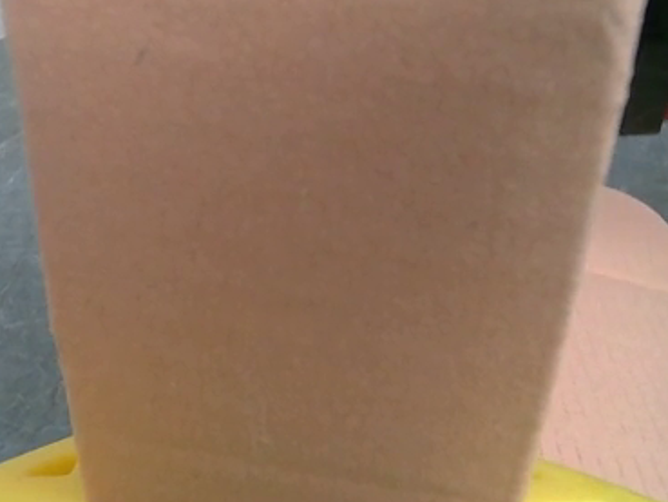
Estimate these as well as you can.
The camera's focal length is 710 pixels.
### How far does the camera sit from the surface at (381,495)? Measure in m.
0.062 m.

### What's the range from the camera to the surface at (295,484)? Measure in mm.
62 mm.

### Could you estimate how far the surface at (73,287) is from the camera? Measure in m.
0.056 m.

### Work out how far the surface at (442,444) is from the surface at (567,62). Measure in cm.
3.1 cm.

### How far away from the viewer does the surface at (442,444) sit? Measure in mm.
59 mm.

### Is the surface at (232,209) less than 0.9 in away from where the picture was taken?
No.

